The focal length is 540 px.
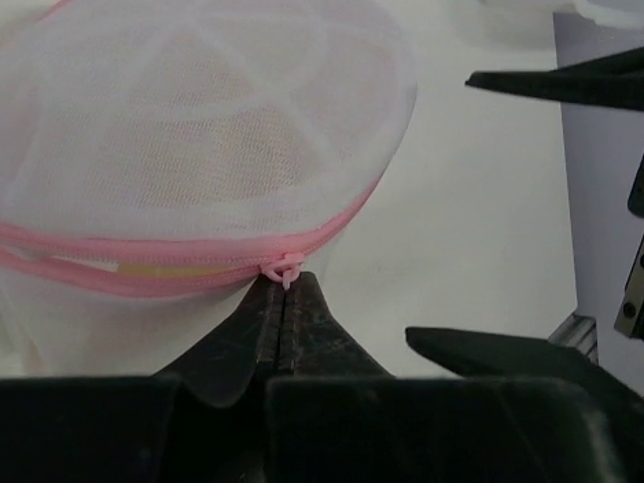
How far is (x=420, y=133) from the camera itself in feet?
1.520

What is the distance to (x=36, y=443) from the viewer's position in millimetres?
32

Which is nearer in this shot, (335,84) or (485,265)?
(335,84)

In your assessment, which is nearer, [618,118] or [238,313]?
[238,313]

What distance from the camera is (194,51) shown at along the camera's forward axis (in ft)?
0.576

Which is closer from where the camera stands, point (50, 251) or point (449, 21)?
point (50, 251)

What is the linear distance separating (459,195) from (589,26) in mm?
352

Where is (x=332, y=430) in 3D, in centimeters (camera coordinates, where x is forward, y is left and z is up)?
(3.2, -0.1, -1.1)

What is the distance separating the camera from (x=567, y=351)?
0.194 metres

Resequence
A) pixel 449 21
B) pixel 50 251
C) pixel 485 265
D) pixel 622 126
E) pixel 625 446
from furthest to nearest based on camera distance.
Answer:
1. pixel 622 126
2. pixel 485 265
3. pixel 449 21
4. pixel 625 446
5. pixel 50 251

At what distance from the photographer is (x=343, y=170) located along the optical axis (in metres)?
0.152

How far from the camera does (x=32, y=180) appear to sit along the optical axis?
0.472 ft

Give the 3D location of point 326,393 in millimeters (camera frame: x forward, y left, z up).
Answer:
(34, 0, -9)

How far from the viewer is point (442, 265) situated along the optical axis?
1.622 ft

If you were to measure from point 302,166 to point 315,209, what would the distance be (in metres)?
0.014

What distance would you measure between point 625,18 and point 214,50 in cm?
51.8

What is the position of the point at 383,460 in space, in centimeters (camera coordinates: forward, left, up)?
(3.2, -0.4, -1.3)

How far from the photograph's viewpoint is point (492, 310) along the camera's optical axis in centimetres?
57.1

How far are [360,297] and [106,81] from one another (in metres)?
0.281

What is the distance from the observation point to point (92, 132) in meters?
0.152

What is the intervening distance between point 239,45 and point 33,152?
7.5 centimetres

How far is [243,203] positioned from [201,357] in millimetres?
59

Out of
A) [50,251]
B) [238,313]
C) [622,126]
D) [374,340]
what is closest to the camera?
[238,313]
